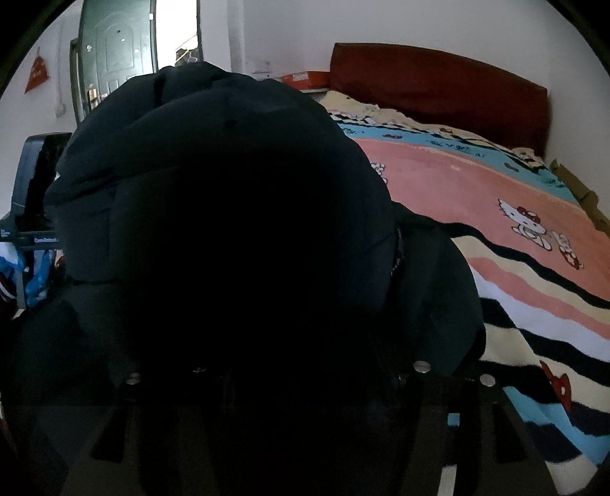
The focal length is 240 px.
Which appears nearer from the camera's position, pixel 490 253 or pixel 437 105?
pixel 490 253

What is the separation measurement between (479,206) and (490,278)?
0.845ft

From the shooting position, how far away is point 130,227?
0.293ft

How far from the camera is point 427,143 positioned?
783 millimetres

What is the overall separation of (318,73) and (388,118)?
0.608 meters

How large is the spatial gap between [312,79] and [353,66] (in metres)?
0.292

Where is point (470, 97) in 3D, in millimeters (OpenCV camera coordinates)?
(933, -941, 871)

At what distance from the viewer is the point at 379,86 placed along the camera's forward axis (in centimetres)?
113.1

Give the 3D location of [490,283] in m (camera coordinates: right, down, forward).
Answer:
(0.234, 0.030, 0.238)

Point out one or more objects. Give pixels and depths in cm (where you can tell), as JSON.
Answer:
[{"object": "orange box", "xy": [305, 78], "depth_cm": 119.2}, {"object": "green door", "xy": [114, 57]}, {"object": "jacket", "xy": [229, 229]}]

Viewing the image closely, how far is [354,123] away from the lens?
101.5 centimetres

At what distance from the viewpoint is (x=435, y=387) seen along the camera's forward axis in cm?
6.2

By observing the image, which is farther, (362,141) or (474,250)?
(362,141)

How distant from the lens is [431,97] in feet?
3.303

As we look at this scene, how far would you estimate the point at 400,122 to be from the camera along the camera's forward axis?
104.1cm

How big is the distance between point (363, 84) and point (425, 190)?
1209 mm

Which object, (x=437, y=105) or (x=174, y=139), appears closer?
(x=174, y=139)

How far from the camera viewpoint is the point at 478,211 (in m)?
0.394
